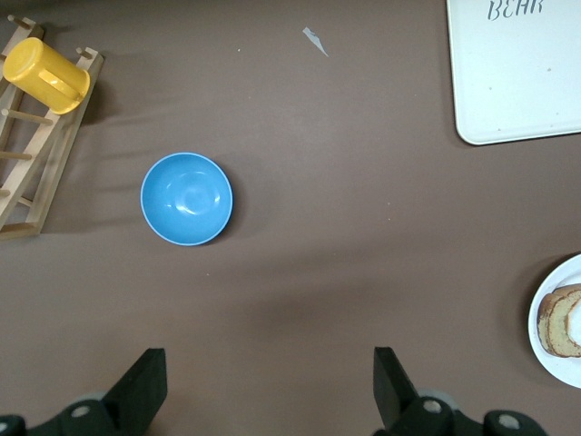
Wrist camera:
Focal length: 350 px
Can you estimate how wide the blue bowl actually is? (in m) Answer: 0.132
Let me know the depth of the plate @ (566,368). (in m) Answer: 0.545
